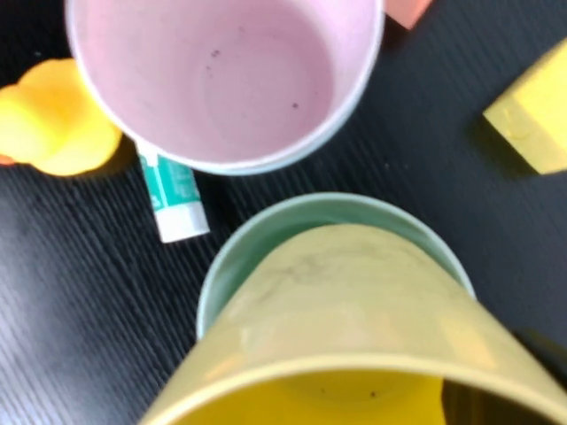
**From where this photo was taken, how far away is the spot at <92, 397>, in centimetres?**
24.7 centimetres.

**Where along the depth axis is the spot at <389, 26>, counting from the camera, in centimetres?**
23.6 centimetres.

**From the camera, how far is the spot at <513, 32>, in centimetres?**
23.4 centimetres.

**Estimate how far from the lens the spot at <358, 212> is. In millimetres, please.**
224 millimetres.

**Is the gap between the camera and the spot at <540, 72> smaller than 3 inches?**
No.

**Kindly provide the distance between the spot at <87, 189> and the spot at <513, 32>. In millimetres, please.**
201 millimetres.

